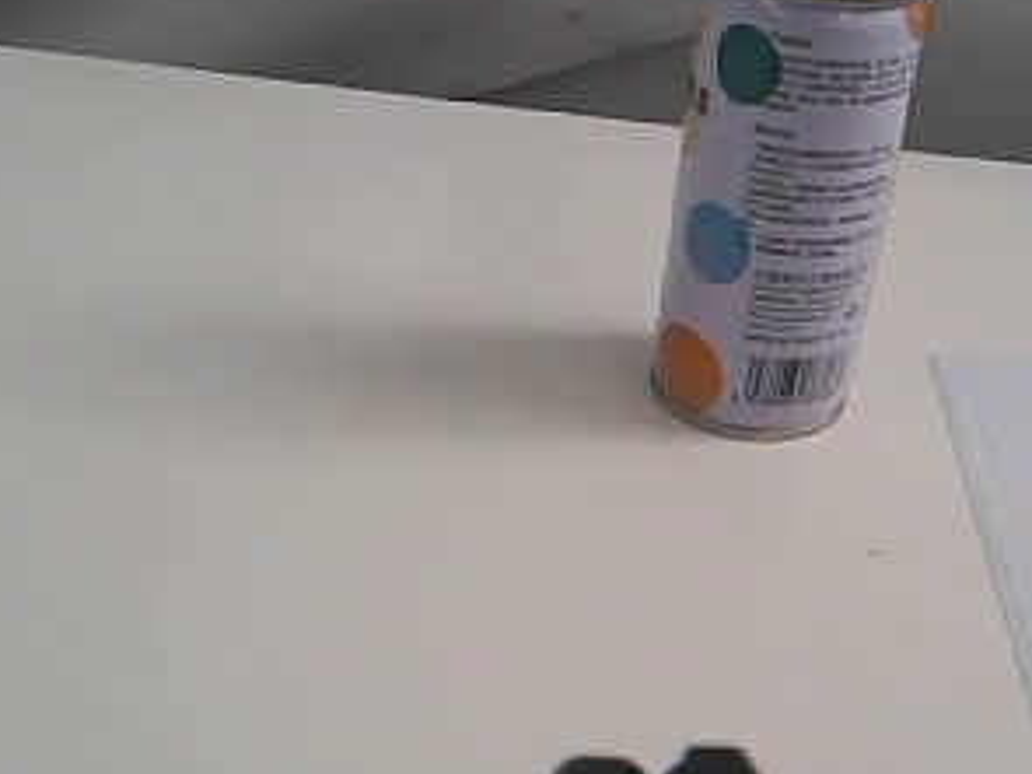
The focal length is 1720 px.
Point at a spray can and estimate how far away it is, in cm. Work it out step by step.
Location: (820, 19)
Edge pixels: (686, 105), (899, 149)
Size in pixels = √((899 - 686)² + (149 - 105)²) = 217 px
True size ≈ 5.9 cm
Depth = focal length · true size / size in pixels = 1720 · 5.9 / 217 = 46.8 cm
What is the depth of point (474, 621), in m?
0.42
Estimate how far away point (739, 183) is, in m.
0.47
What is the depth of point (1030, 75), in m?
0.77
